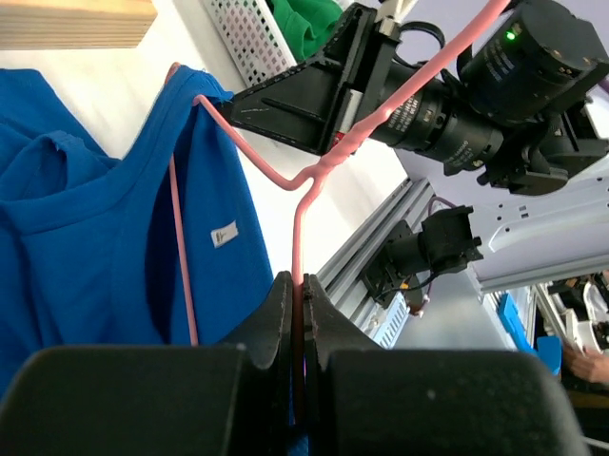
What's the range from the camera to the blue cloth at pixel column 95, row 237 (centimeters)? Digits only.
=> 24.9
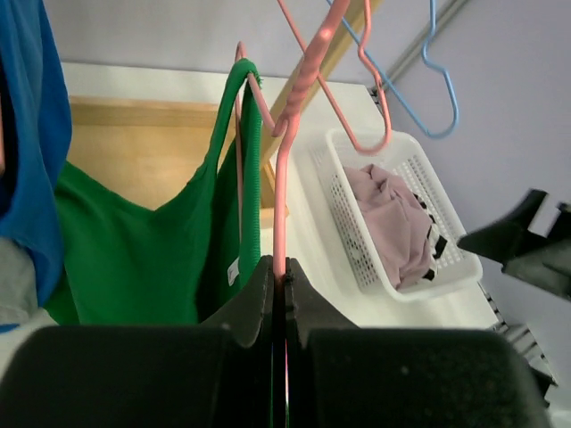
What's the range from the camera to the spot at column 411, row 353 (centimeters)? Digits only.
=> 3.3
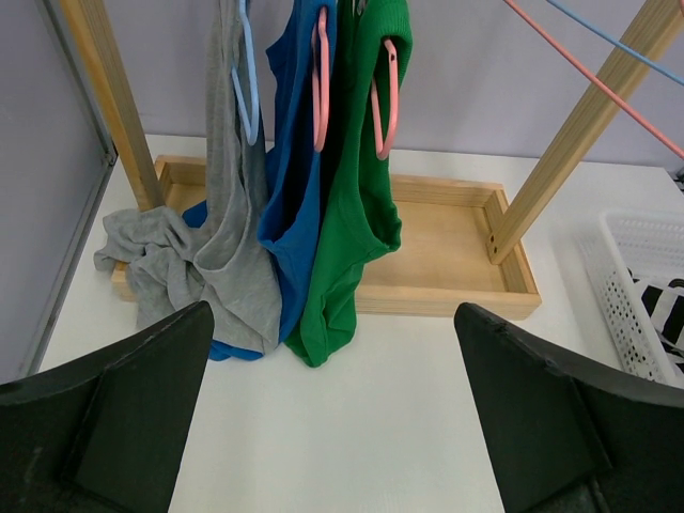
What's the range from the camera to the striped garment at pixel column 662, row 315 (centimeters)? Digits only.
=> 59.3
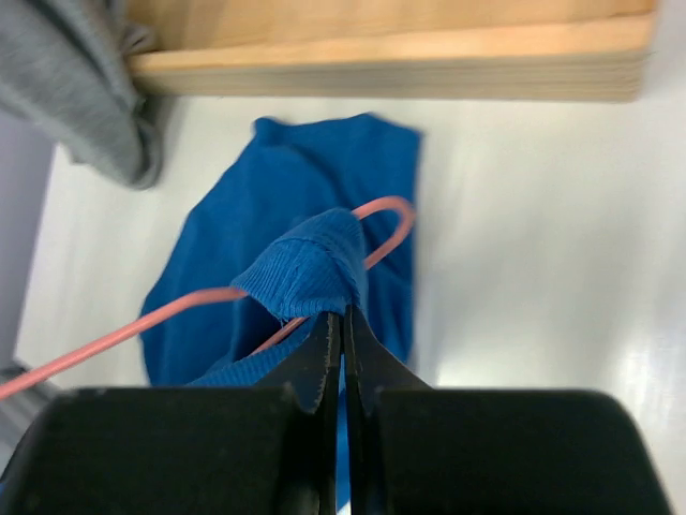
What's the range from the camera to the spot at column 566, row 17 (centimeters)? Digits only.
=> 23.2
